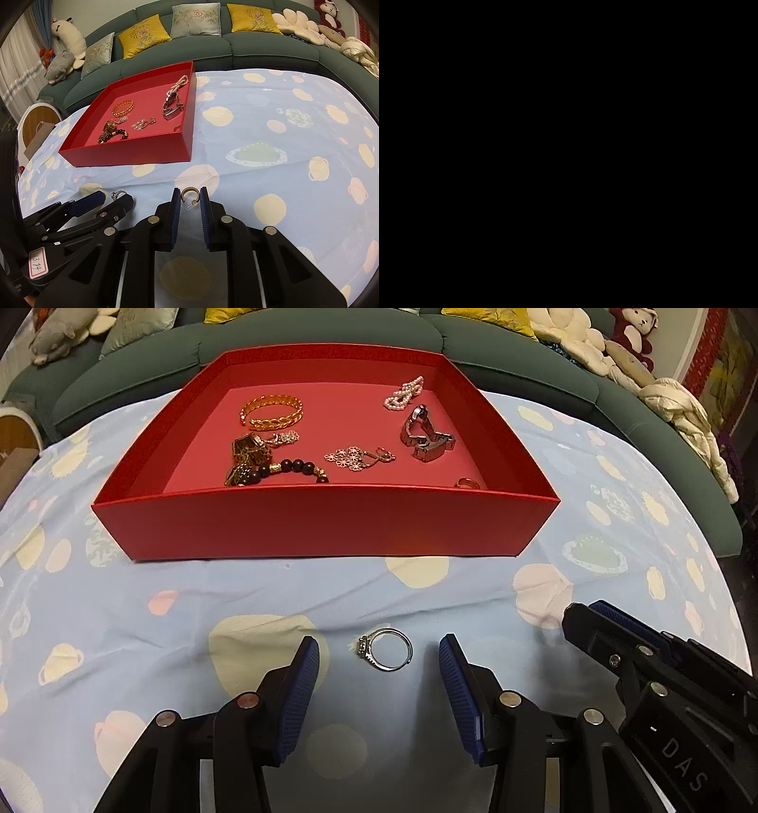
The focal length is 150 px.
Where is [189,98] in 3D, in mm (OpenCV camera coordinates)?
(-1, -76, 191)

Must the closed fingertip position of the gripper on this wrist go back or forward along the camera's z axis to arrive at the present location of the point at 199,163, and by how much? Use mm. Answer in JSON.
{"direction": "forward", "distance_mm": 42}

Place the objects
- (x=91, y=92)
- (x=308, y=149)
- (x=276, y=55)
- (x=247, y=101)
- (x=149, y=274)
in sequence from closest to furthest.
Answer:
1. (x=149, y=274)
2. (x=308, y=149)
3. (x=247, y=101)
4. (x=276, y=55)
5. (x=91, y=92)

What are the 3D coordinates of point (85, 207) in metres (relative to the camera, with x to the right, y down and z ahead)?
(-0.128, 0.066, 0.136)

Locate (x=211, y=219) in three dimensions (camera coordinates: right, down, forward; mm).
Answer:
(12, 38, 78)

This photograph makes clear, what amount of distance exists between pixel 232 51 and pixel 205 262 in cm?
91.7

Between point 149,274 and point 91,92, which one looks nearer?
point 149,274

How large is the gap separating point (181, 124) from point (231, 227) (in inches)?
4.23

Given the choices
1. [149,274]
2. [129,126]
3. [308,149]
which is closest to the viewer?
[149,274]

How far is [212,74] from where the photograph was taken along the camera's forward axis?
31.7cm

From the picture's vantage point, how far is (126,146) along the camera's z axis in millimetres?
159

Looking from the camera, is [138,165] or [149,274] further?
[138,165]

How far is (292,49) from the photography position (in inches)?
22.27

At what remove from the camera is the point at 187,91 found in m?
0.188

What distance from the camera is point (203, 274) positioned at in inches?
3.76

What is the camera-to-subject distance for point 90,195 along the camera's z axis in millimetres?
149

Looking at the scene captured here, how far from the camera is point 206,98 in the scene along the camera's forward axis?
0.830 feet

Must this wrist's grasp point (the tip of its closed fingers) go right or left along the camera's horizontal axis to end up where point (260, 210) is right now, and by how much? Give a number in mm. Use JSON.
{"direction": "right", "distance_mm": 68}

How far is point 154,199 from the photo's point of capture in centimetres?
15.3

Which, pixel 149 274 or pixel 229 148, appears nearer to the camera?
pixel 149 274

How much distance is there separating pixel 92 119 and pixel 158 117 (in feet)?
0.566

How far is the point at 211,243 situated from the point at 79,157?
0.756 feet

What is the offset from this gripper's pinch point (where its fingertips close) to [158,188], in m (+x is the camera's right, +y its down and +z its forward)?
(-0.037, 0.003, 0.032)

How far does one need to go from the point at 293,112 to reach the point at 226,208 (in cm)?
19.2

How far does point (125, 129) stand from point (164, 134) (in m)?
0.147

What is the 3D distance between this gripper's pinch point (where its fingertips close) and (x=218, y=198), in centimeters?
3.1

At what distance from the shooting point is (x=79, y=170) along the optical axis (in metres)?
0.212
